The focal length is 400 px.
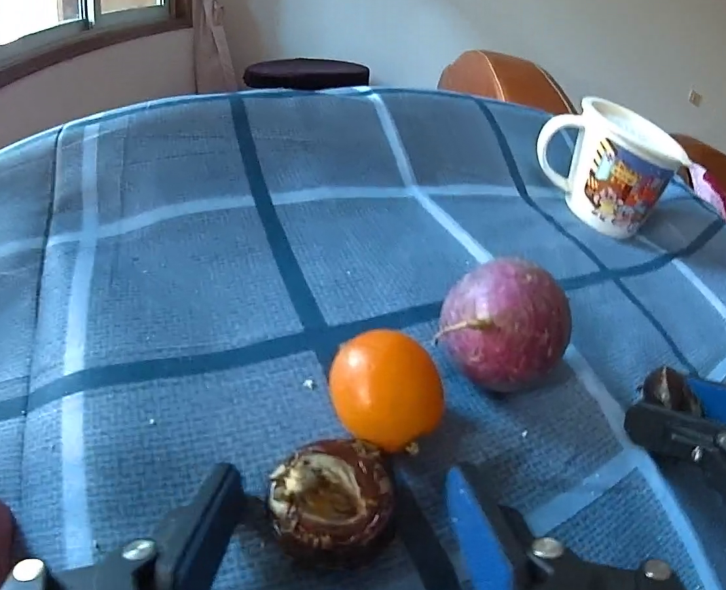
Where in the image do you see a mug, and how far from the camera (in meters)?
(615,182), 0.258 meters

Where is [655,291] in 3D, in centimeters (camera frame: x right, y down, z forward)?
(21.5, -1.3, 23.9)

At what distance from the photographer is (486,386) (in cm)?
13.9

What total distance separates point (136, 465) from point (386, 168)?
23.3 cm

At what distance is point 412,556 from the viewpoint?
0.326 ft

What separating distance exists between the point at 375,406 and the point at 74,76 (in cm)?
160.6

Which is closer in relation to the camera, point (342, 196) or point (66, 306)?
point (66, 306)

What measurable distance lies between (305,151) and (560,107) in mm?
1117

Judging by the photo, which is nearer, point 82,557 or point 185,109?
point 82,557

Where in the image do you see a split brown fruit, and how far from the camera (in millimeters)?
[333, 513], 91 millimeters

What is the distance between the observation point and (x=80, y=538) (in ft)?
0.27

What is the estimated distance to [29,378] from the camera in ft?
0.41

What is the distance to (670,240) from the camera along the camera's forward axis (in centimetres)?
28.6

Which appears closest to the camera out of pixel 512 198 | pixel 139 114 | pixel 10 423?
pixel 10 423

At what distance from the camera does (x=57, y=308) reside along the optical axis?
15.0cm

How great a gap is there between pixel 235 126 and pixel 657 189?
0.32 meters

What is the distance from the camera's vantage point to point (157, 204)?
0.672 ft

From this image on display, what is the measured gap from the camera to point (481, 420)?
0.14 meters

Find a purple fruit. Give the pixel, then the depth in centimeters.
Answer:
(507, 329), 12.6 centimeters

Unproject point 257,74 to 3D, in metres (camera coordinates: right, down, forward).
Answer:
(-0.469, -1.061, 1.643)
